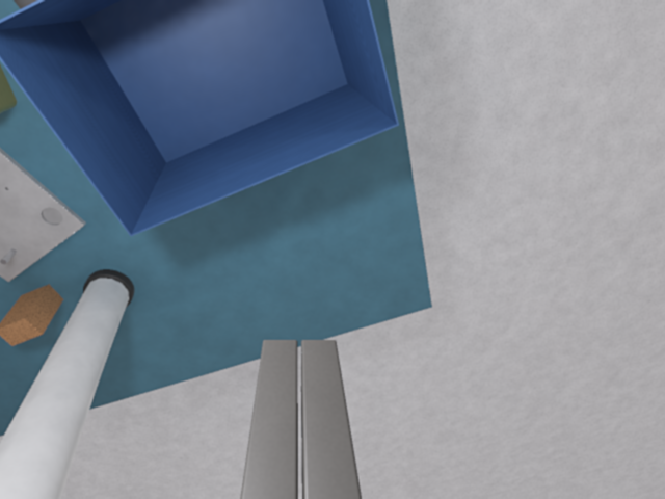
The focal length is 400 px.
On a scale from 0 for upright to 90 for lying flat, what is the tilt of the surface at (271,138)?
around 0°
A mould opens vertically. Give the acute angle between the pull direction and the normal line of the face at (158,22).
around 0°
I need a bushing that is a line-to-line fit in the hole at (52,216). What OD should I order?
around 3.4 cm
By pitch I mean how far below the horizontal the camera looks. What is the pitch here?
around 56°
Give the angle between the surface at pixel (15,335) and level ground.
around 0°
